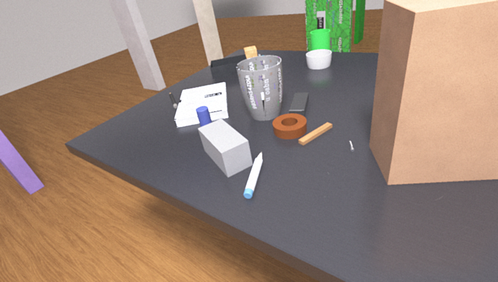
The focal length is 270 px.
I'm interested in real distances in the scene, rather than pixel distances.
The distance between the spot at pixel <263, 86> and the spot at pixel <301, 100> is 10.9cm.
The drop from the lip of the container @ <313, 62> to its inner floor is 3.2cm.
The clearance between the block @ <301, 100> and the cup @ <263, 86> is 1.9cm.
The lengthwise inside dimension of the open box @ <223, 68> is 11.5cm.
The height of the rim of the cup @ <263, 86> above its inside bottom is 11.2cm.
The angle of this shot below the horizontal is 33 degrees.
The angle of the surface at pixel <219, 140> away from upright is 90 degrees.
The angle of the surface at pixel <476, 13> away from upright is 0 degrees.
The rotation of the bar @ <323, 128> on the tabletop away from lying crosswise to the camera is 36 degrees.
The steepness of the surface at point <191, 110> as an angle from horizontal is 0 degrees.
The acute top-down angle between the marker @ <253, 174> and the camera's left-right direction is 77 degrees.
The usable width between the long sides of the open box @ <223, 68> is 7.4cm.
